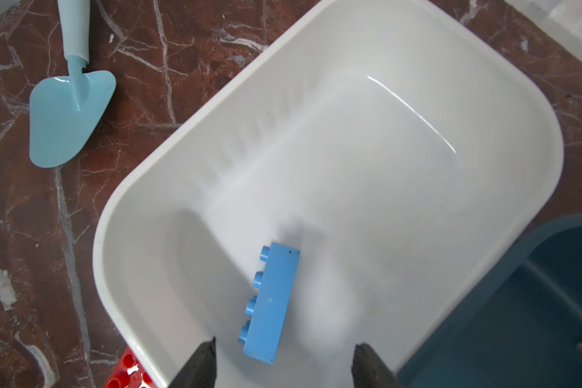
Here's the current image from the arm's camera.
- What gripper opening do I need for the blue brick, in inches?
= 0.9
